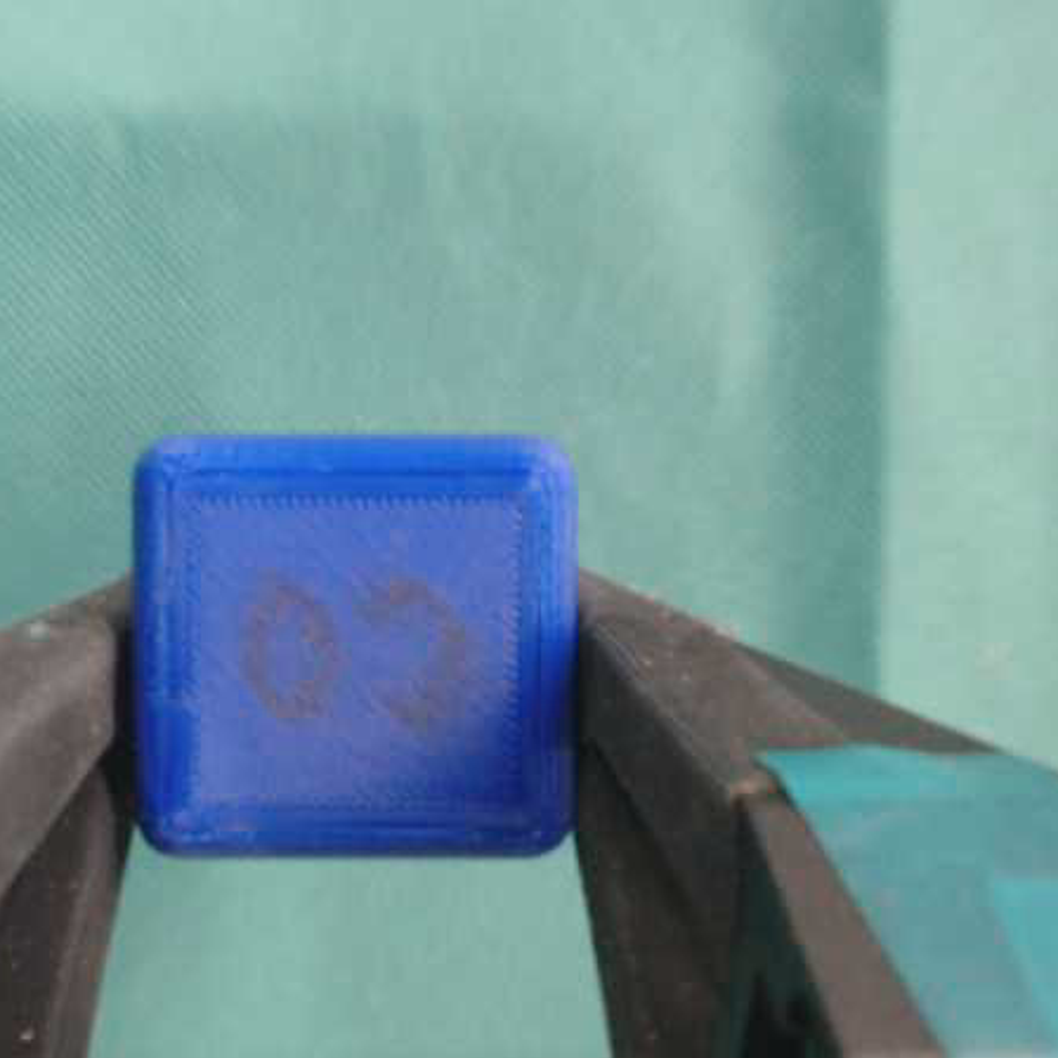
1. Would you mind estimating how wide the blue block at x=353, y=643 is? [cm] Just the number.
3.9
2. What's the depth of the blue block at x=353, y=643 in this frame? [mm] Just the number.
132
